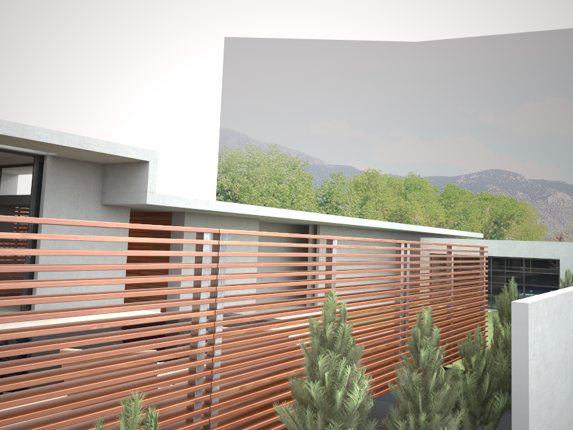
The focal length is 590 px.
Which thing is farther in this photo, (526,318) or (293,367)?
(526,318)

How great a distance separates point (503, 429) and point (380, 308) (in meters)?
4.45

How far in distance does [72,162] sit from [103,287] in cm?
294

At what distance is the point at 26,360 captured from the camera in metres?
3.24

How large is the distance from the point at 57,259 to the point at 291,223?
10.2 m

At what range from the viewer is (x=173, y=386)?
165 inches

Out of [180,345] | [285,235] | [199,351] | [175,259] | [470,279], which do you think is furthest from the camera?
[470,279]

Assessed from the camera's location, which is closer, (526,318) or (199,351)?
(199,351)

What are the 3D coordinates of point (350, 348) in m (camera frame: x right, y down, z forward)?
(0.46, 0.96, 4.30)

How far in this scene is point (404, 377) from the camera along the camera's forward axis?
5.66m

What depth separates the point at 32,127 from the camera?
1025 cm

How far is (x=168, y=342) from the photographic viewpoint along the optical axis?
3.99 m

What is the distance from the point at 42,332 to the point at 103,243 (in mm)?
10597

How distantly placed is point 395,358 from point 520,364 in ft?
4.52

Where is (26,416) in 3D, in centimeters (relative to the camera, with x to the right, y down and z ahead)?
(-136, 105, 315)

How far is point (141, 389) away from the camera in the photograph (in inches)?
150

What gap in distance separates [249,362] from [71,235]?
1974 mm

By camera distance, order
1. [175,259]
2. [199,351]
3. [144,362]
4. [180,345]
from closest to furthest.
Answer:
[144,362] < [199,351] < [180,345] < [175,259]

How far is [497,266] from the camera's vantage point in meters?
23.8

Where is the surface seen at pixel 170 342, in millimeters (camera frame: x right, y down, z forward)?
(-783, 851, 4004)

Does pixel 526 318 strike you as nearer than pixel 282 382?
No

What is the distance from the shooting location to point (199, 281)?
4.31 metres

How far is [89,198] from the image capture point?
1308 centimetres
